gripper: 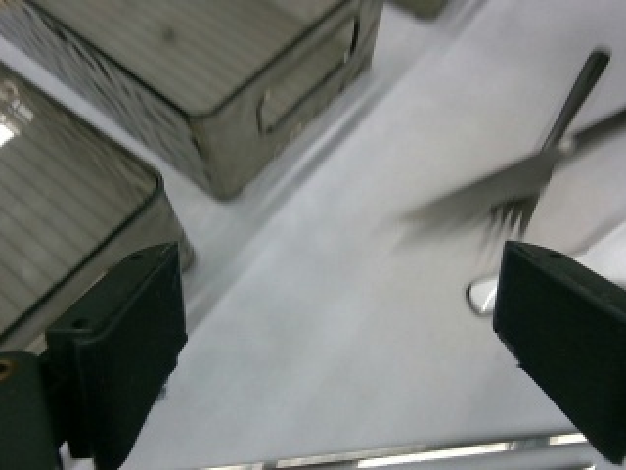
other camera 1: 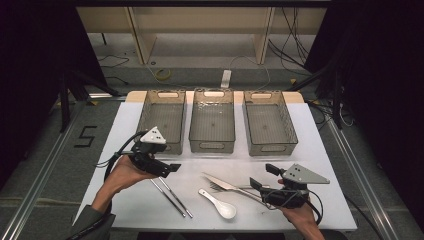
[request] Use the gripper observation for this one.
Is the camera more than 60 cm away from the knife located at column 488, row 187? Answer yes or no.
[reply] no
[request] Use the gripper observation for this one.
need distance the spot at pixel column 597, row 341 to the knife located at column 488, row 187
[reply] 18.5 cm
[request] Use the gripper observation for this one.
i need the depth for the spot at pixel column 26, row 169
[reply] 25.2 cm
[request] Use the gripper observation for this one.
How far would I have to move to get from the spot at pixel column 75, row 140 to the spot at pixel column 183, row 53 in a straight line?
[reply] 11.8 cm
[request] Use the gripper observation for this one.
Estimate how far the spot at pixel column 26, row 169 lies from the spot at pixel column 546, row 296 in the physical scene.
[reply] 28.2 cm
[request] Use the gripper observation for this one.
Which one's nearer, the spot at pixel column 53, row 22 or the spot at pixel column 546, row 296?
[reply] the spot at pixel column 546, row 296
